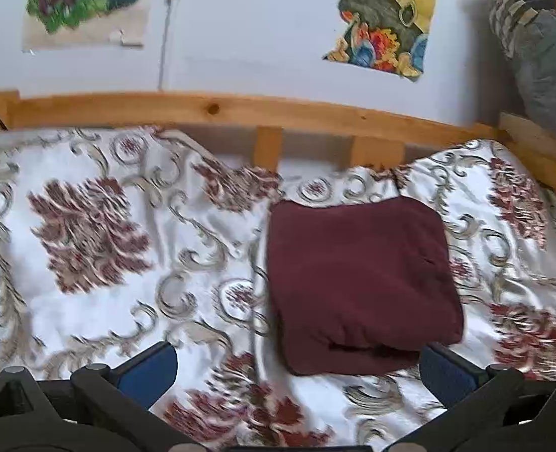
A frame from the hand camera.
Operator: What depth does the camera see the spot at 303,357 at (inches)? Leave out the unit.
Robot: 12.9
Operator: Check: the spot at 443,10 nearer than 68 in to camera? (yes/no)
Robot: Yes
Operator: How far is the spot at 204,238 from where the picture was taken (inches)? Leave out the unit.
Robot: 19.9
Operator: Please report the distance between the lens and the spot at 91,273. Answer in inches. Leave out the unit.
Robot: 14.9
